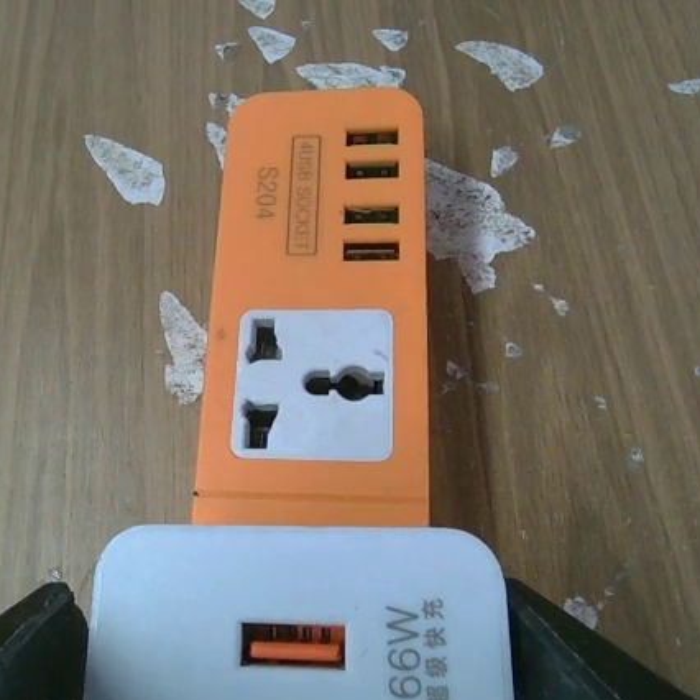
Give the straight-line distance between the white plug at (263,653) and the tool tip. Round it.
around 2 cm

